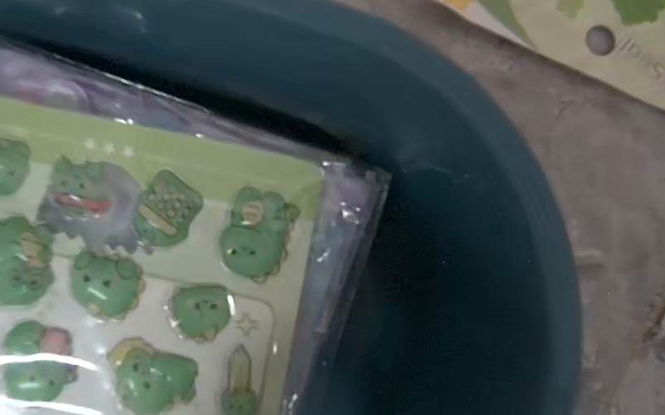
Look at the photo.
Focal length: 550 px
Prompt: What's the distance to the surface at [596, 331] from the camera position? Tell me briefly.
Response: I'd estimate 17 cm.

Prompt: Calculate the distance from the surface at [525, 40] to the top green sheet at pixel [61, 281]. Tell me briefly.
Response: My estimate is 14 cm.

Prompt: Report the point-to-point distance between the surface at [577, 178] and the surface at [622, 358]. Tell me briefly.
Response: approx 5 cm

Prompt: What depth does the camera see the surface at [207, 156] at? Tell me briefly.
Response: Roughly 12 cm from the viewpoint.

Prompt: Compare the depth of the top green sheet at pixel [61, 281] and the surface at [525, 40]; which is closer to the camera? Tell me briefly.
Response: Should be the top green sheet at pixel [61, 281].

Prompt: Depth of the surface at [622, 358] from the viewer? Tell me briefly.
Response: The camera is 17 cm from the surface at [622, 358].

